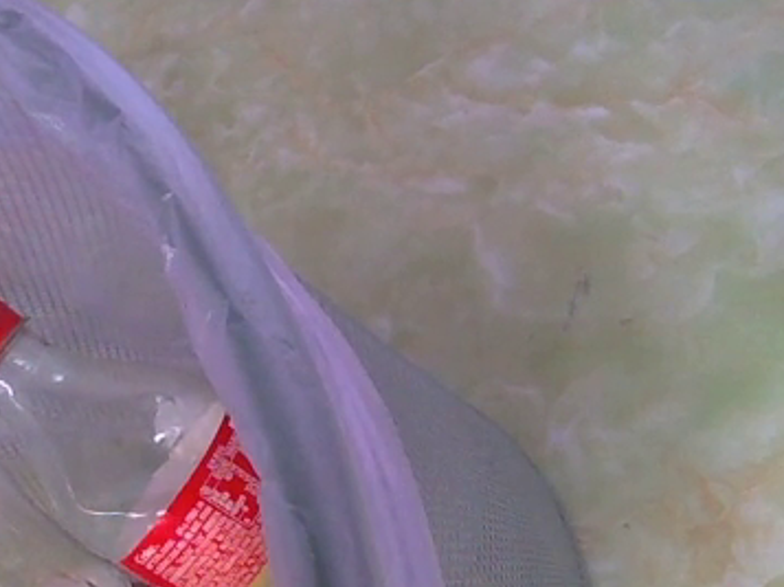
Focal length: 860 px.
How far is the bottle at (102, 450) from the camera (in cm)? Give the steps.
Physical span: about 6.1 cm
Edge pixels: (53, 513), (167, 368)
Span in pixels = sqrt((167 - 53)^2 + (513 - 368)^2) = 184 px
Depth = focal length * physical span / span in pixels = 860 * 6.1 / 184 = 28.5 cm
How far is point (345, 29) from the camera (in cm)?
43.3
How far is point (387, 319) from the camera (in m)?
0.392
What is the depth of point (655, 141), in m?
0.358
